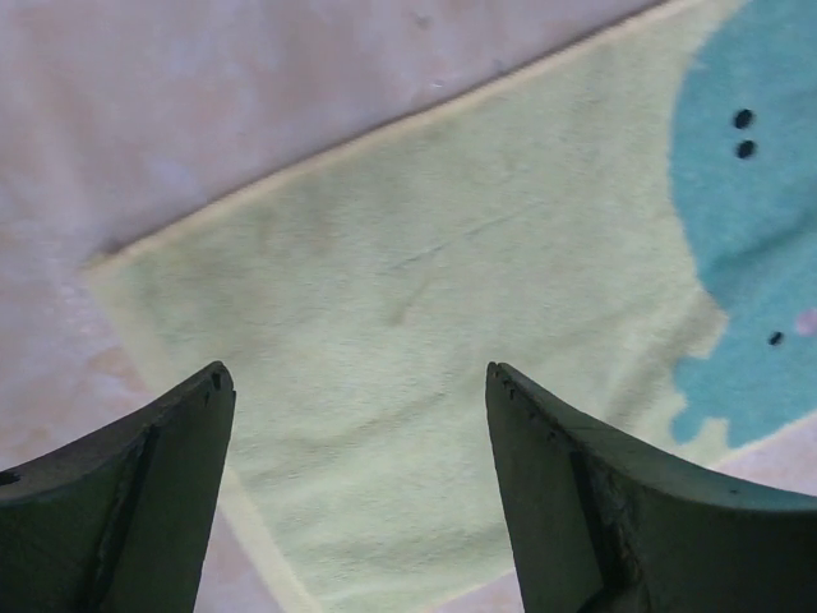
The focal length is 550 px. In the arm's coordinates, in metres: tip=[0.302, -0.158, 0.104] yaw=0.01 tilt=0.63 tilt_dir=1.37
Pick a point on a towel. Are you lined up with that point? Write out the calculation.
Towel: pixel (585, 229)
Spot straight below the gripper: (326, 298)
Offset right in the image ≈ 0.116 m
Offset up in the image ≈ 0.028 m
Image right, in the arm's axes = (cos(yaw), sin(yaw)) = (cos(0.01), sin(0.01)) = (1.000, 0.010)
Image up, in the arm's axes = (-sin(yaw), cos(yaw)) = (-0.010, 1.000)
Move = offset right × image right + offset up × image up = 0.116 × (1.000, 0.010) + 0.028 × (-0.010, 1.000) = (0.116, 0.029) m
New position = tip + move = (0.302, -0.158) + (0.116, 0.029) = (0.418, -0.129) m
Distance to move = √(0.116² + 0.029²) = 0.120 m
Lined up (within 0.02 m)? 0.120 ≥ 0.02, so no
